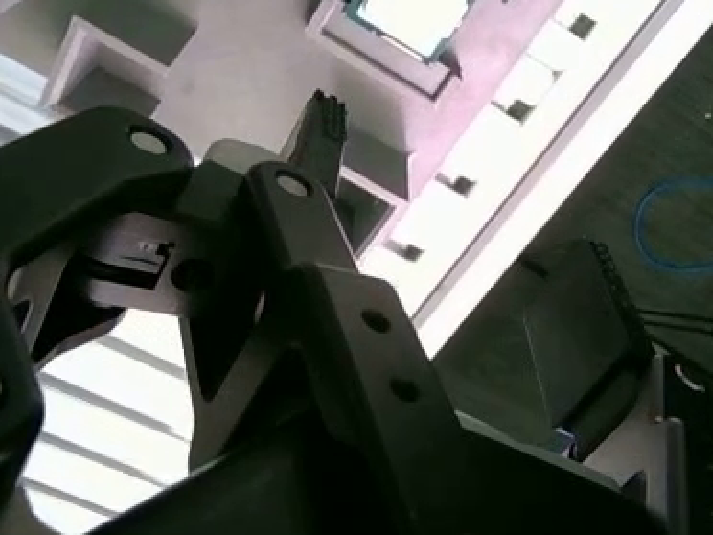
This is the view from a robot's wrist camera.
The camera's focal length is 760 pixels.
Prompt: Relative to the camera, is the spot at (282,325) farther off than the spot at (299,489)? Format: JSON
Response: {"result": true}

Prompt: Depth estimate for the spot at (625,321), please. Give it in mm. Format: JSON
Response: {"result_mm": 131}

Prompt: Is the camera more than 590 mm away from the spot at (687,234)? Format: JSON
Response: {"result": true}

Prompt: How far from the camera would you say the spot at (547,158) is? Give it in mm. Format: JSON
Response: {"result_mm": 313}

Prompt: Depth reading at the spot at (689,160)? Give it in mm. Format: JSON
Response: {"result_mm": 1209}

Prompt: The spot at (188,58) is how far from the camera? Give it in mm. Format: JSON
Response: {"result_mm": 287}

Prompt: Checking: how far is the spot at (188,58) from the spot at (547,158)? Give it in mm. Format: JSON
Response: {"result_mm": 149}

